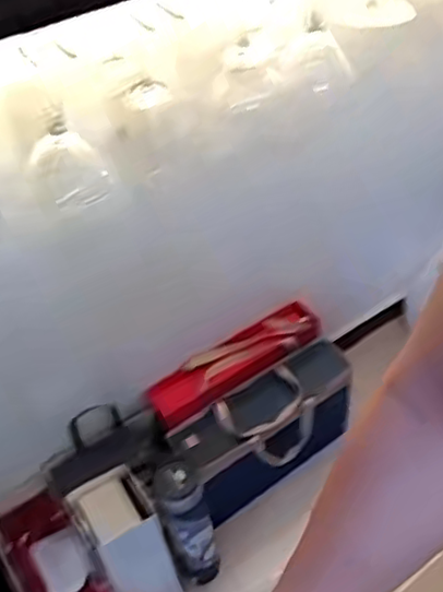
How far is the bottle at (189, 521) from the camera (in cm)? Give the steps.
Opposite edges: (168, 459), (206, 583)
True size ≈ 23.0 cm
Apparent size = √((206 − 168)² + (583 − 459)²) = 130 px
Focal length ≈ 690 px
Depth = focal length × true size ÷ apparent size = 690 × 23.0 ÷ 130 = 122.1 cm
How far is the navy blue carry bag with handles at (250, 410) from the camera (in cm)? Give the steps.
Opposite edges: (199, 472), (351, 371)
True size ≈ 37.5 cm
Apparent size = √((351 − 199)² + (472 − 371)²) = 182 px
Depth = focal length × true size ÷ apparent size = 690 × 37.5 ÷ 182 = 142.2 cm
